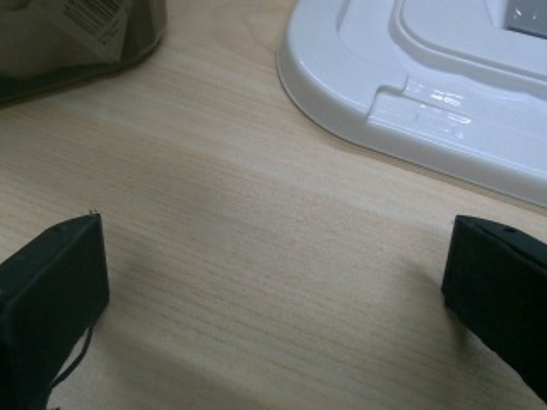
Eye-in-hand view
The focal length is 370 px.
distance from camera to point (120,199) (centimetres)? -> 11.1 cm
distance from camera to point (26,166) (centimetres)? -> 11.4 cm
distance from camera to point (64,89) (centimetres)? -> 12.9 cm
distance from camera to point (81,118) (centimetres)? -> 12.4 cm
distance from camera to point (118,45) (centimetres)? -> 12.6 cm
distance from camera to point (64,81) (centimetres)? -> 12.7 cm
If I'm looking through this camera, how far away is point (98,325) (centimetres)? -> 9.3 cm
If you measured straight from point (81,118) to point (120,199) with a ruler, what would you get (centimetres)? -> 3.7 cm
